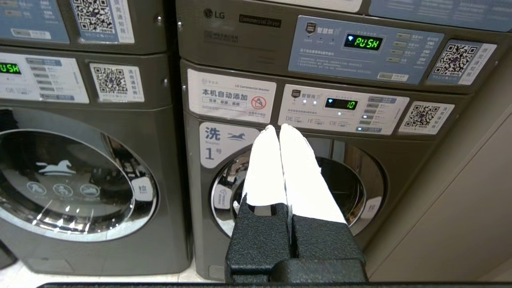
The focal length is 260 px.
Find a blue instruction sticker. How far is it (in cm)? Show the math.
Pixel: (102, 15)
Endpoints: (77, 21), (130, 21)
Apparent size = 130 - 77 = 53 px
Actual size ~ 9.8 cm
Depth = focal length * actual size / apparent size = 260 * 9.8 / 53 = 48.1 cm
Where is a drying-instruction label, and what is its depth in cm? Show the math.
Pixel: (228, 97)
Endpoints: (188, 90), (273, 104)
Apparent size = sqrt((273 - 188)**2 + (104 - 90)**2) = 86 px
Actual size ~ 18.9 cm
Depth = focal length * actual size / apparent size = 260 * 18.9 / 86 = 57.1 cm
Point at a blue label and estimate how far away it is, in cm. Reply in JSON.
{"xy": [477, 14], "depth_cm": 46.6}
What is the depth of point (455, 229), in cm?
89.3
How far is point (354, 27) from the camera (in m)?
0.469
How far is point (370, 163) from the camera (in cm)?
70.4
